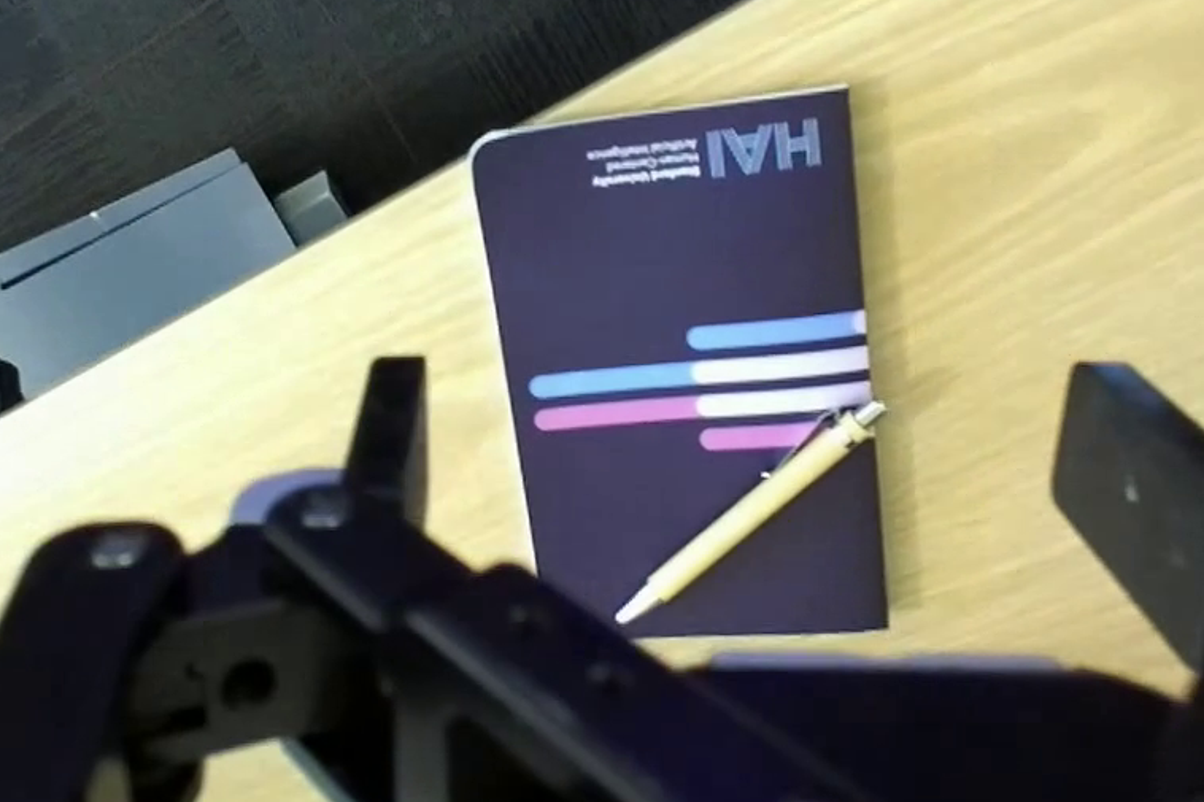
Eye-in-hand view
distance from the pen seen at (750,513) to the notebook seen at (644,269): 10.4 centimeters
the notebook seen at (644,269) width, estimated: 13.5 centimeters
